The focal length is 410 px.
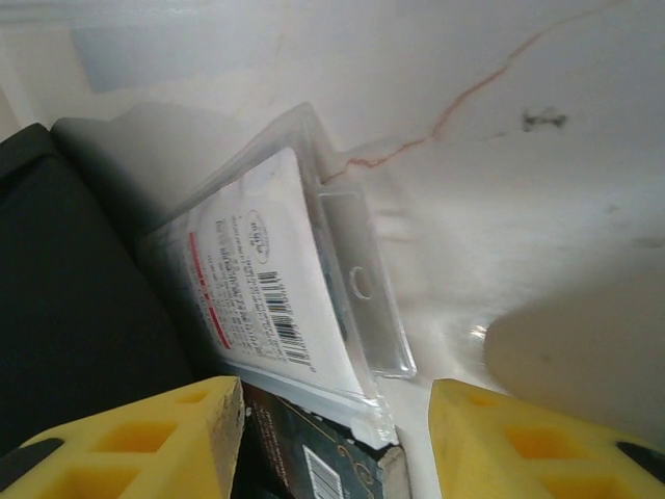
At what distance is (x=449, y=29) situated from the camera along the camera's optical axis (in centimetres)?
6.9

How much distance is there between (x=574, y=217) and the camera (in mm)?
65

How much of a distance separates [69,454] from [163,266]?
17.8cm

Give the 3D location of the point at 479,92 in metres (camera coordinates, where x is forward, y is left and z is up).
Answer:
(0.069, -0.025, 0.027)

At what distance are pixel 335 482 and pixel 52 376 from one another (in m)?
0.128

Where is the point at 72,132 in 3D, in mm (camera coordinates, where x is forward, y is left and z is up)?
(332, 212, 96)

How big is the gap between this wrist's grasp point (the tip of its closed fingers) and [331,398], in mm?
44

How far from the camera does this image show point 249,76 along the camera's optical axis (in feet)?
0.382

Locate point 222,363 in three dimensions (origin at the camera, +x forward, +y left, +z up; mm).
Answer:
(208, 55, -58)

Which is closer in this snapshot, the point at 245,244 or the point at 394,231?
the point at 394,231

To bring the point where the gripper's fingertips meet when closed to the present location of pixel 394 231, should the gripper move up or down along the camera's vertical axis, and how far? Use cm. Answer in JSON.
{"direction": "up", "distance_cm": 3.8}

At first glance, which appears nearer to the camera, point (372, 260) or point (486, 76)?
point (486, 76)

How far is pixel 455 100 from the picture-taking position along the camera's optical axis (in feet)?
0.239

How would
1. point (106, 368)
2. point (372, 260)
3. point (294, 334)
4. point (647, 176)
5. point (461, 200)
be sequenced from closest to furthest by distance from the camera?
1. point (647, 176)
2. point (461, 200)
3. point (372, 260)
4. point (294, 334)
5. point (106, 368)

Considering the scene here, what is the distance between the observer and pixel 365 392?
12.2 cm

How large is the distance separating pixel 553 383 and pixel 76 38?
0.908 ft

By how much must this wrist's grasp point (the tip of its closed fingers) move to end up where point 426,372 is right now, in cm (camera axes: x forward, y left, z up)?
(1.5, -2.4, 0.1)

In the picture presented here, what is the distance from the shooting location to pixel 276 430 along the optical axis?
18.7 cm

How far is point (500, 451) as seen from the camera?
0.201ft

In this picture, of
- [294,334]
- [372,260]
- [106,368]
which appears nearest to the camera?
[372,260]

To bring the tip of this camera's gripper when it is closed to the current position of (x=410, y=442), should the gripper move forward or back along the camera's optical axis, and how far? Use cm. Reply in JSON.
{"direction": "forward", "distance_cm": 3.3}

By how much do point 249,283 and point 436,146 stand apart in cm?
9.1

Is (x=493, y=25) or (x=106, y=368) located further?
(x=106, y=368)

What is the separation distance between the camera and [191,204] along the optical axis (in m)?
0.184

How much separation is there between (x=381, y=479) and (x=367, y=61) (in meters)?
0.122

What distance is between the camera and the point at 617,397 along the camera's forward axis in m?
0.071
